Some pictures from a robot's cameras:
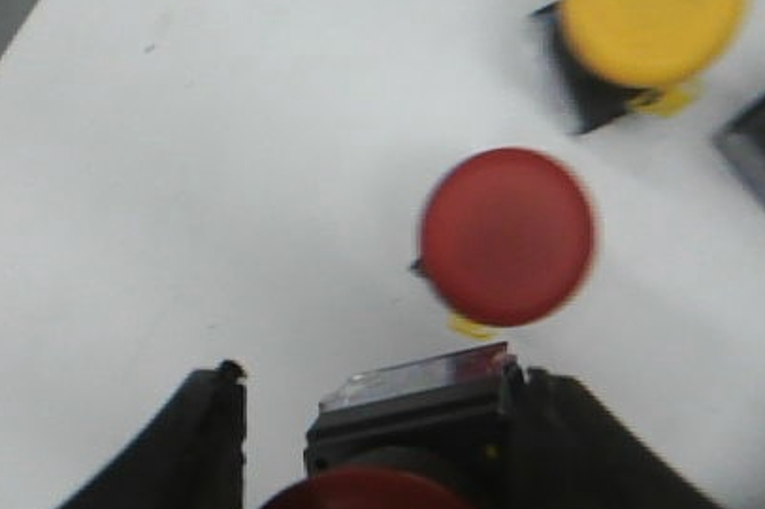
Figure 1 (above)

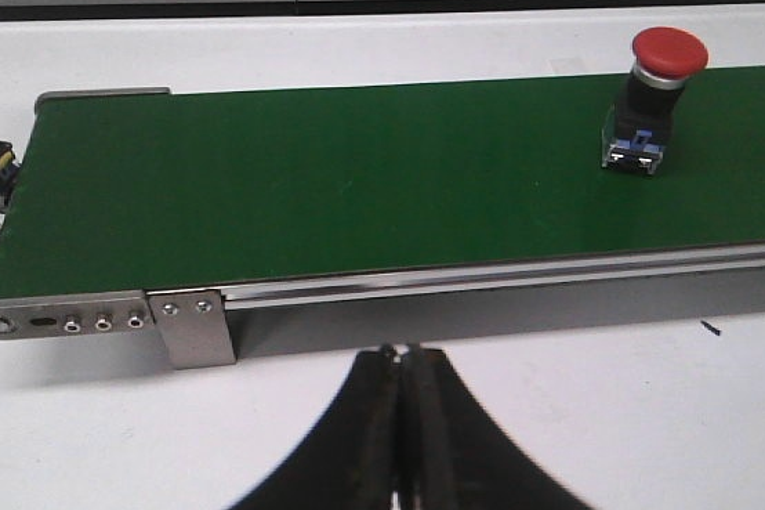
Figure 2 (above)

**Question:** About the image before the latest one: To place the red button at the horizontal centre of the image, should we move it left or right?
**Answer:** left

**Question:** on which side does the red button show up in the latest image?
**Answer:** right

